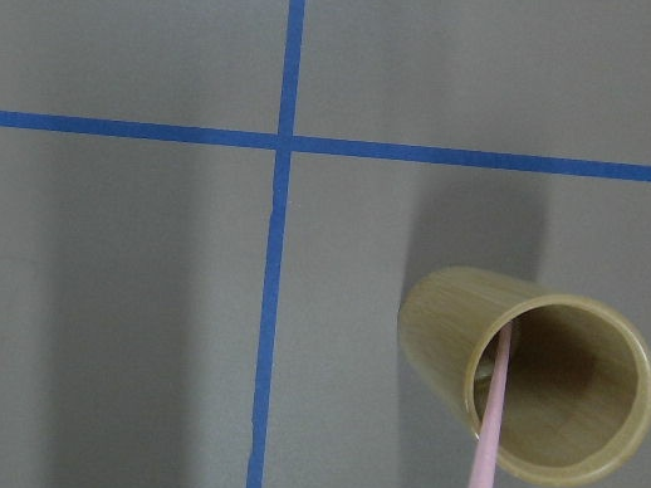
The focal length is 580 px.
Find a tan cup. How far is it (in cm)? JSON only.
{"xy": [582, 377], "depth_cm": 28.9}
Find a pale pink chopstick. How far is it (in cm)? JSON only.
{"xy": [481, 478], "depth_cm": 21.4}
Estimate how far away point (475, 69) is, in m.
0.368
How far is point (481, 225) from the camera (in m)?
0.369
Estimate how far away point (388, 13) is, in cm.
36.8
